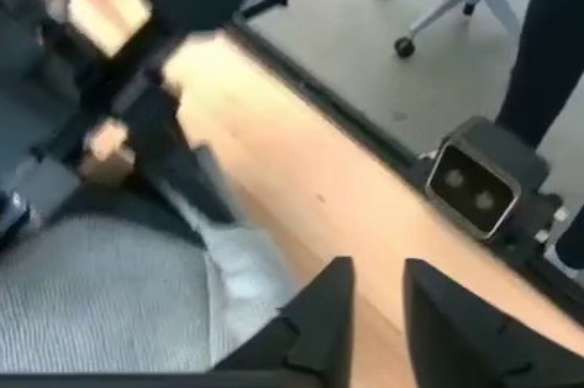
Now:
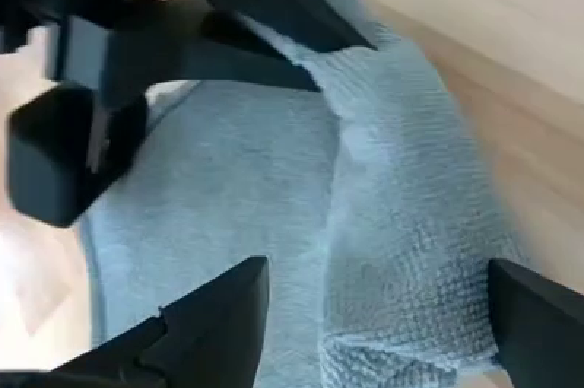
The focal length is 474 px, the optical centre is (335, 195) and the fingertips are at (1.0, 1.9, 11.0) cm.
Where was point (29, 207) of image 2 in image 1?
out of view
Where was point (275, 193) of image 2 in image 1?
[146, 314]
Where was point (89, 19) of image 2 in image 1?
[62, 163]
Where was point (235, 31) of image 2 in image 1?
[151, 192]
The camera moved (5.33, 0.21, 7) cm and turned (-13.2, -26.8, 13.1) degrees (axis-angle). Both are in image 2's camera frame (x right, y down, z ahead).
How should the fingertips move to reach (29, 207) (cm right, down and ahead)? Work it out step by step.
Same point in image 1: out of view, so can't triangulate
Depth ~ 16.9 cm
Right of the camera = (x - centre x) * depth / focal length = (29 - 335) * 16.9 / 474 = -10.9 cm
Down from the camera = (y - centre y) * depth / focal length = (207 - 195) * 16.9 / 474 = 0.4 cm
Offset = (right, down, depth) - fingertips = (-10.9, 0.4, 16.9) - (1.0, 1.9, 11.0) = (-11.9, -1.5, 5.9) cm
Between the fingers? no
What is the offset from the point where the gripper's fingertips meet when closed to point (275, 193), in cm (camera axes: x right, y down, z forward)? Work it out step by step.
Same point in image 1: (146, 314)
Lens distortion: small
Without the rotation = (146, 314) rotated by (13.2, 26.8, -13.1) degrees = (395, 209)
Disparity in x = 395 - 275 = 120 px
Pixels from centre = 395 - 335 = 60 px
Depth = (focal length * move right - pixels from centre * move ahead) / disparity = (474 * 5.33 - 60 * 7) / 120 = (2526.42 - 420) / 120 = 2106.42 / 120 = 17.6 cm
Right of the camera = (x - centre x) * depth / focal length = (275 - 335) * 17.6 / 474 = -2.2 cm
Down from the camera = (y - centre y) * depth / focal length = (193 - 195) * 17.6 / 474 = -0.1 cm
Offset = (right, down, depth) - fingertips = (-2.2, -0.1, 17.6) - (1.0, 1.9, 11.0) = (-3.2, -2.0, 6.6) cm
Between the fingers? no
